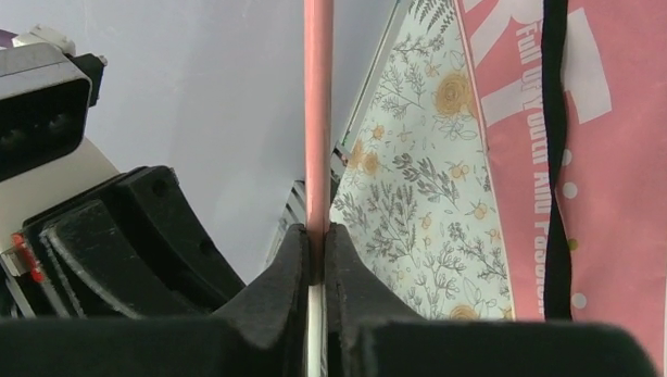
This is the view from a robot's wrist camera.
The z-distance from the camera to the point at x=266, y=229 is 0.76 metres.
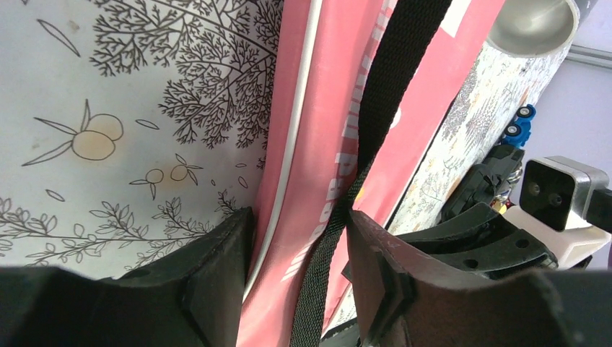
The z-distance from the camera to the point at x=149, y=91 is 0.09 metres.
